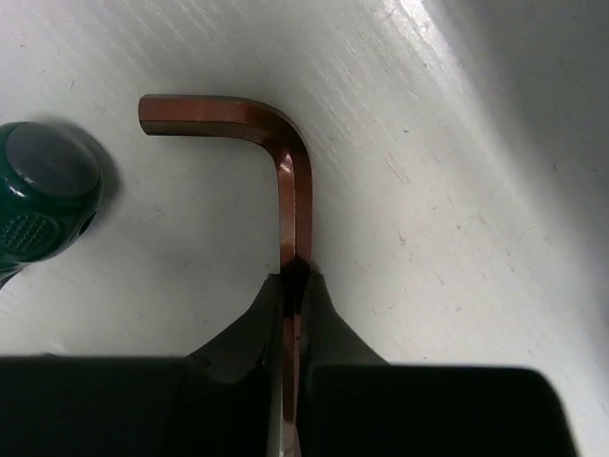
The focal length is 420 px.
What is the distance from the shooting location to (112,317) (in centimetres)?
16.0

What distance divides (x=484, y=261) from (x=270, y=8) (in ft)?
0.336

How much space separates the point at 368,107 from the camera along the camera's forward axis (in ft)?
0.386

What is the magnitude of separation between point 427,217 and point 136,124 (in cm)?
9.2

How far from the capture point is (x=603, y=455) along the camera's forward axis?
193mm

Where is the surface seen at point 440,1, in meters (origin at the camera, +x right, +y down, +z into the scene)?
(0.034, -0.056, 0.104)

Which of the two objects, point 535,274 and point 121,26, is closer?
point 121,26

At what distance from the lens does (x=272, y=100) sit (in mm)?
118

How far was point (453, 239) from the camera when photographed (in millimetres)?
138

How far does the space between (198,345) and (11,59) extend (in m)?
0.111

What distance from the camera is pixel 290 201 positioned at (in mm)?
129

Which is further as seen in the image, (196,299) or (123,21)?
(196,299)

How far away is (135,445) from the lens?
1.17 inches

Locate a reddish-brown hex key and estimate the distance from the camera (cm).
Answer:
(284, 156), 12.2 cm

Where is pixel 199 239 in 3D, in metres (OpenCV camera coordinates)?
(-0.035, 0.004, 0.141)

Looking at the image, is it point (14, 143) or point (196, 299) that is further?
point (196, 299)

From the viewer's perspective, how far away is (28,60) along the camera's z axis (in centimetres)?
11.5

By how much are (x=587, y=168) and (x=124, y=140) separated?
0.453 feet
